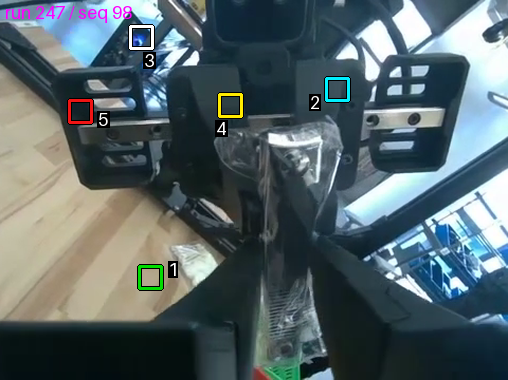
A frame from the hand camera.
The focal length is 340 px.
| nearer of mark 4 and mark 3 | mark 4 |
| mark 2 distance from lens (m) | 0.137 |
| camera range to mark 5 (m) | 0.156 |
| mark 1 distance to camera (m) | 0.531 |
